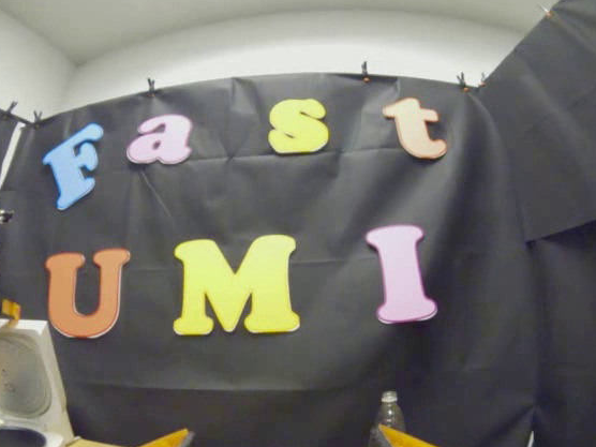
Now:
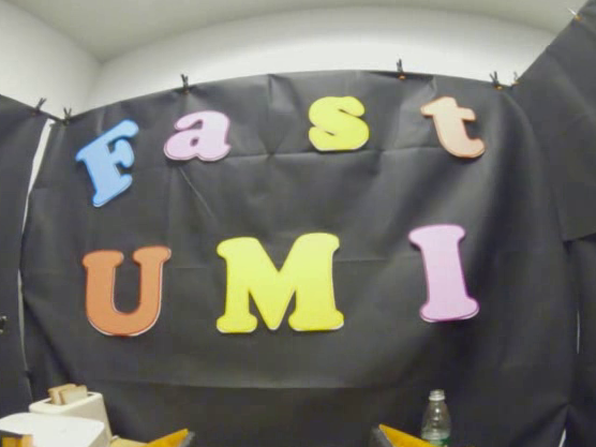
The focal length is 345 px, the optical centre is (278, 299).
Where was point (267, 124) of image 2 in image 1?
[228, 127]
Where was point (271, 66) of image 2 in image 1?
[238, 70]
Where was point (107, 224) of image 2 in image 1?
[70, 227]
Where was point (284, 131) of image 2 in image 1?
[245, 134]
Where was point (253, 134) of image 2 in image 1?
[214, 137]
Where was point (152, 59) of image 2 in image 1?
[126, 62]
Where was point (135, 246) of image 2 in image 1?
[96, 248]
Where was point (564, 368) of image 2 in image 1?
[529, 369]
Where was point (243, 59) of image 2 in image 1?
[211, 62]
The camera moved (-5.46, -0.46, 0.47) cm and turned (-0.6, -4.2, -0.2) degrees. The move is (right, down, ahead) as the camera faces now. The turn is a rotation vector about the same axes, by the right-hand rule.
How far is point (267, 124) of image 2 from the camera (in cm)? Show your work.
Match in image 1: (228, 127)
Lens distortion: too large to triangulate
Estimated depth ~ 104.8 cm
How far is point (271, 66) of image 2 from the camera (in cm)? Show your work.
Match in image 1: (238, 70)
Lens distortion: too large to triangulate
Estimated depth ~ 116.1 cm
